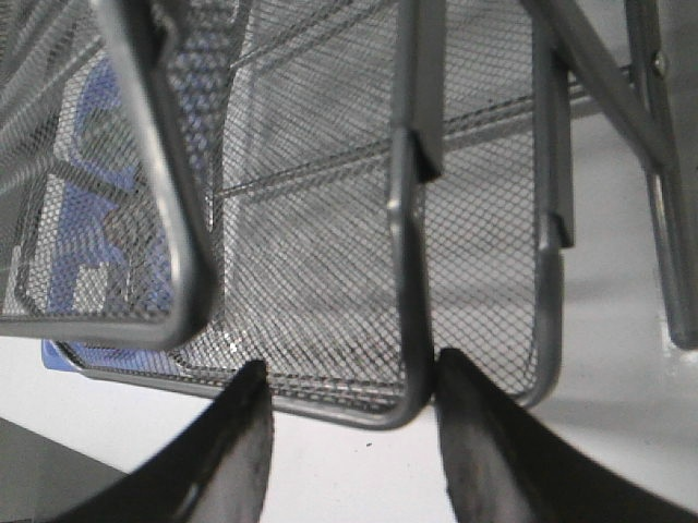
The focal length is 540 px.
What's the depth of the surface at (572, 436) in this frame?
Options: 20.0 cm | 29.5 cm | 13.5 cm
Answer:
20.0 cm
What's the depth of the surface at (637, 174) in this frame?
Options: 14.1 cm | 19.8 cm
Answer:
19.8 cm
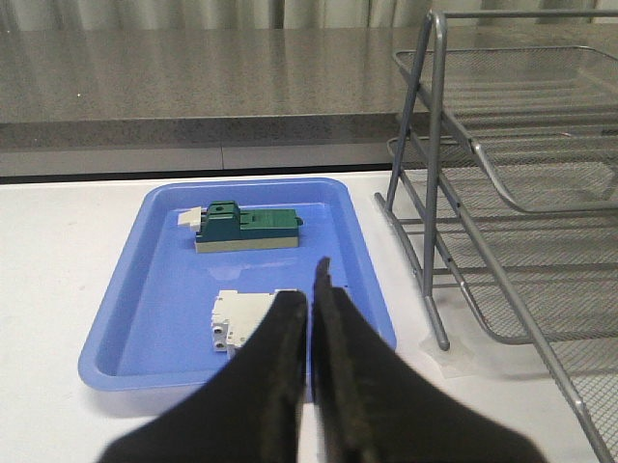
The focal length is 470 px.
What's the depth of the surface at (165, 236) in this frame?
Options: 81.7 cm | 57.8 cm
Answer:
57.8 cm
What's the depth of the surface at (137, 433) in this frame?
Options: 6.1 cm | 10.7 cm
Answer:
6.1 cm
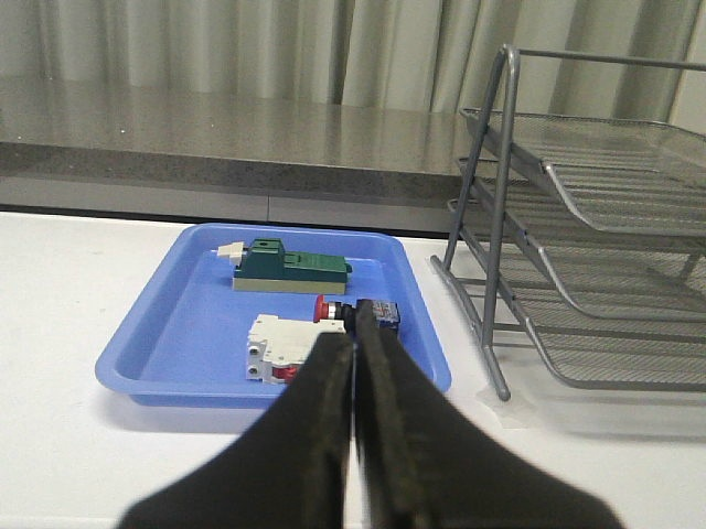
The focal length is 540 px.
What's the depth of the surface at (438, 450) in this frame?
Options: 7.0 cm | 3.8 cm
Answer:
7.0 cm
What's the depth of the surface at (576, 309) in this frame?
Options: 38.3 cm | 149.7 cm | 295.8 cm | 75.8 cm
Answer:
38.3 cm
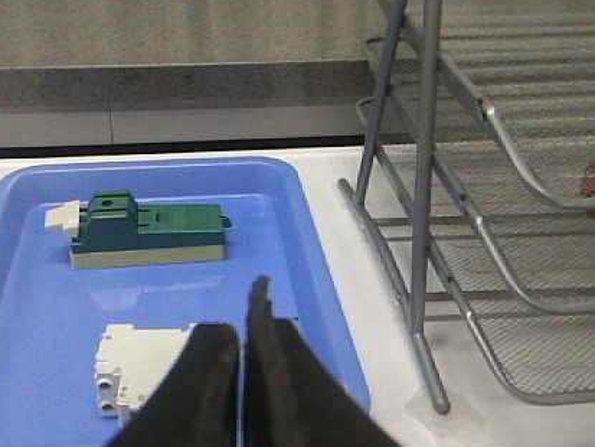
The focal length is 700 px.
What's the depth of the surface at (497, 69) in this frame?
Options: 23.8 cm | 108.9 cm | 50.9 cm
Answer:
50.9 cm
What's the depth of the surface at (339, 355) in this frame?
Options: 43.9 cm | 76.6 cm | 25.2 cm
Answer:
43.9 cm
